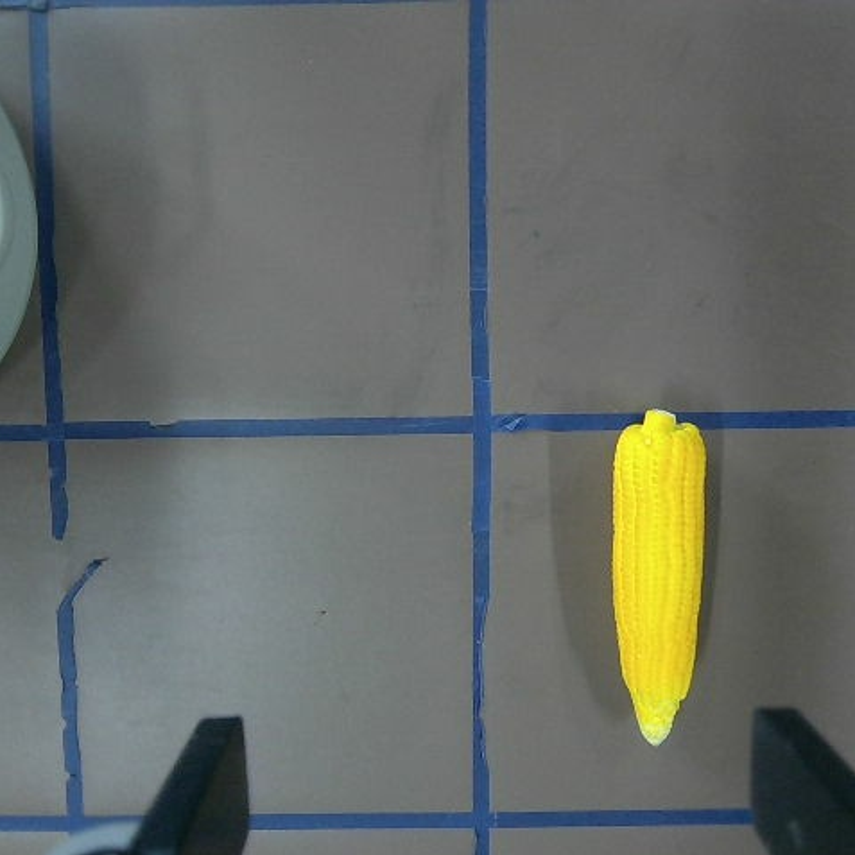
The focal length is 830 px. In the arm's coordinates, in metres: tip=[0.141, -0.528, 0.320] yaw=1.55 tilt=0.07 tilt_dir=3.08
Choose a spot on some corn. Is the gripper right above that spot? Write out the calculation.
Corn: pixel (656, 492)
Spot straight below the gripper: (457, 517)
Gap right in the picture ≈ 0.103 m
Gap up in the picture ≈ 0.017 m
Picture right, in the arm's axes = (cos(yaw), sin(yaw)) = (cos(1.55), sin(1.55)) = (0.021, 1.000)
Picture up, in the arm's axes = (-sin(yaw), cos(yaw)) = (-1.000, 0.021)
Move = gap right × picture right + gap up × picture up = 0.103 × (0.021, 1.000) + 0.017 × (-1.000, 0.021) = (-0.015, 0.103) m
Target = tip + move = (0.141, -0.528) + (-0.015, 0.103) = (0.126, -0.425) m
Length of the move = √((-0.015)² + 0.103²) = 0.104 m
Lined up (within 0.02 m)? 0.104 ≥ 0.02, so no
